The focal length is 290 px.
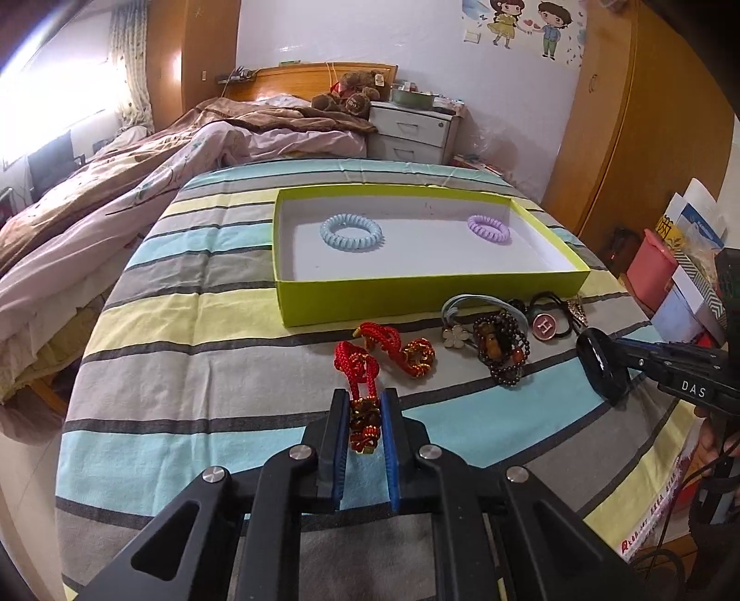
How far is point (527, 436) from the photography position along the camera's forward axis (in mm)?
133

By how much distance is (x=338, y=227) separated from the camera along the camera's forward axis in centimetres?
25.3

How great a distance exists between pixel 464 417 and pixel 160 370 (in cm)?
17.4

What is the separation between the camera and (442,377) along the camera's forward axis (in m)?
0.16

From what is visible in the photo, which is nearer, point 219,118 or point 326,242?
point 326,242

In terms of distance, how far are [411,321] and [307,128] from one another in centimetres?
114.6

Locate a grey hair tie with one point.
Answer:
[476,304]

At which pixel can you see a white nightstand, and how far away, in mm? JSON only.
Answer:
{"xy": [411, 131], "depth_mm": 1102}

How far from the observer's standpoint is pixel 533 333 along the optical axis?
188mm

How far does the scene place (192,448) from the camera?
0.11 m

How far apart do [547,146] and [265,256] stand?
179.3 centimetres

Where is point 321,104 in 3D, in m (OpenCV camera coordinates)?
(-0.234, -1.126, 1.125)

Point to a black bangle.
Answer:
(601, 364)

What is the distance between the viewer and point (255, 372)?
5.73 inches

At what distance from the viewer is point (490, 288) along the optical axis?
18.5 centimetres

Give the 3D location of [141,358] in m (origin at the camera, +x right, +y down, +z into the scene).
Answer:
(-0.138, 0.021, 0.133)

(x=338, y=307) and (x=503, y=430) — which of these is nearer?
(x=503, y=430)

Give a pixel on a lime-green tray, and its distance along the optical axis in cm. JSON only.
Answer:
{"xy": [429, 296], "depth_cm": 17.6}

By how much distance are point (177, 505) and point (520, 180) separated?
6.265 feet

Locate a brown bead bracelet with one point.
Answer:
(501, 347)

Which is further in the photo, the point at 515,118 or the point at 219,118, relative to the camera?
the point at 219,118

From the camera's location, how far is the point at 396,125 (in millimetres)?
1100

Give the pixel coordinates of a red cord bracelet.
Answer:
[363, 370]
